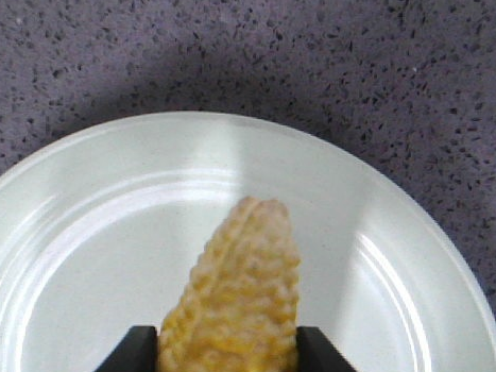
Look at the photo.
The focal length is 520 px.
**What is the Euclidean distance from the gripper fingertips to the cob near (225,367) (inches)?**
0.7 inches in a straight line.

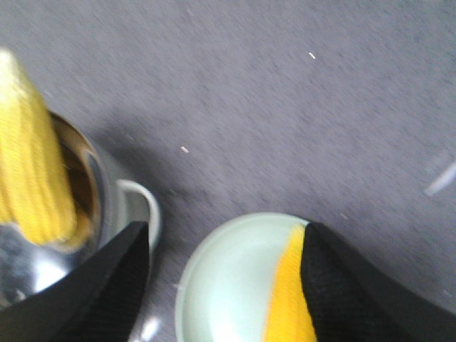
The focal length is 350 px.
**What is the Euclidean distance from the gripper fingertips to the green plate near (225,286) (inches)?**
11.0 inches in a straight line.

